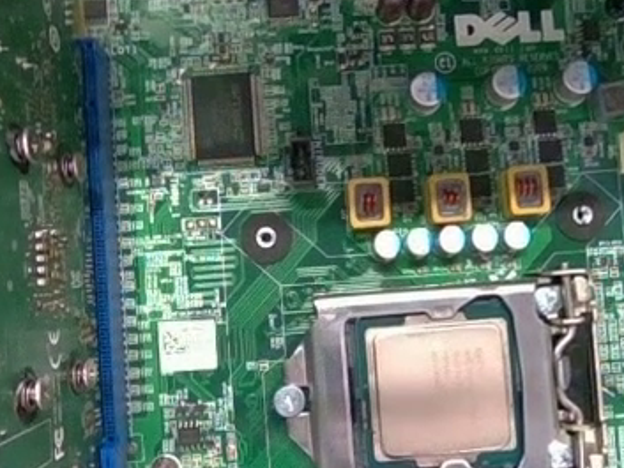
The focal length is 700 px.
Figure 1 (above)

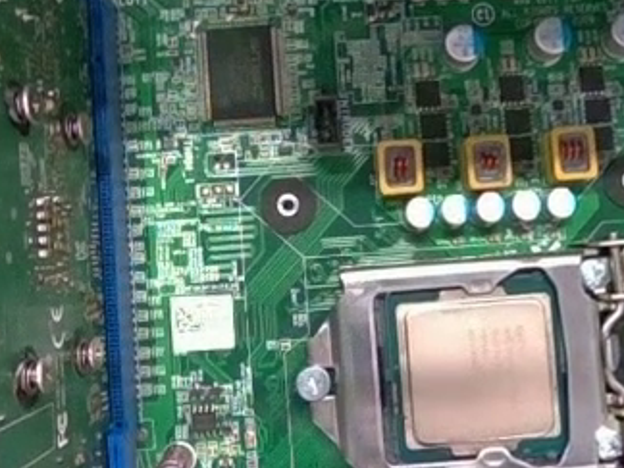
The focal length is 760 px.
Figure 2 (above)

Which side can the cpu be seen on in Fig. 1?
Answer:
right
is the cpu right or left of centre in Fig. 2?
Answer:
right
